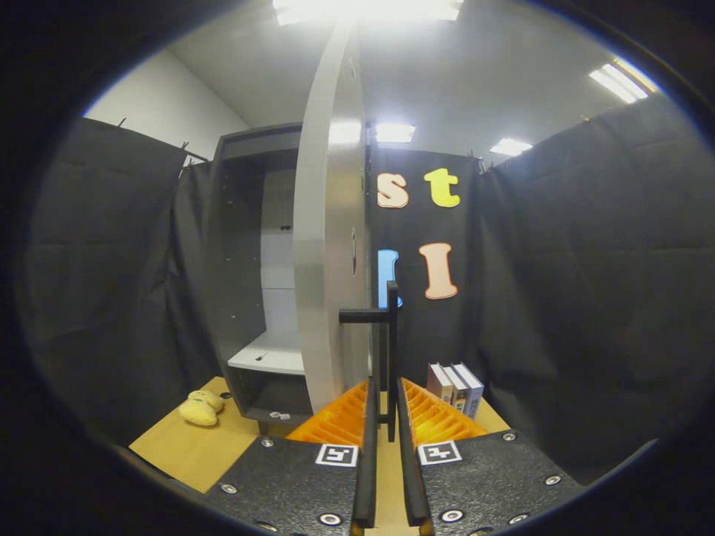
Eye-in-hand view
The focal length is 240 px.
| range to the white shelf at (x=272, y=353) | 22.8 centimeters |
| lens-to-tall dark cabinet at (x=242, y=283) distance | 24.9 centimeters |
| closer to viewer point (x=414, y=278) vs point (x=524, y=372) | Point (x=524, y=372) |
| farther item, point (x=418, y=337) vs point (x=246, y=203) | Point (x=418, y=337) |
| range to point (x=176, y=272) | 40.4 centimeters |
